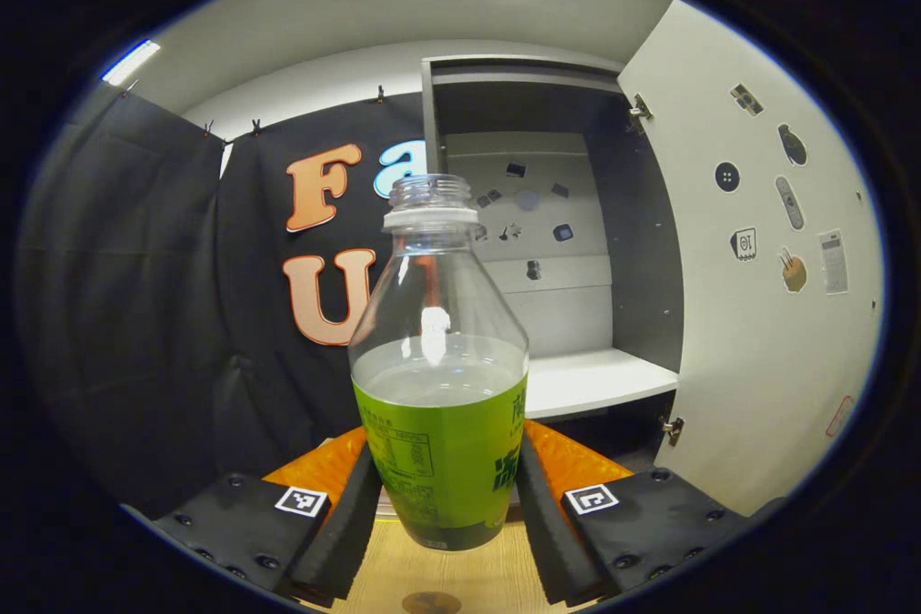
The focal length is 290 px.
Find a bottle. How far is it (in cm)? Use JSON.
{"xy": [438, 387], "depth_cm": 7.7}
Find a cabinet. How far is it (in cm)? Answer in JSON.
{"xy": [558, 250], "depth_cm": 61.7}
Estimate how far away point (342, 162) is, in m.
0.826
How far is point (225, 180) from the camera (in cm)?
79.6
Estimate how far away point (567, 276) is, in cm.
60.8
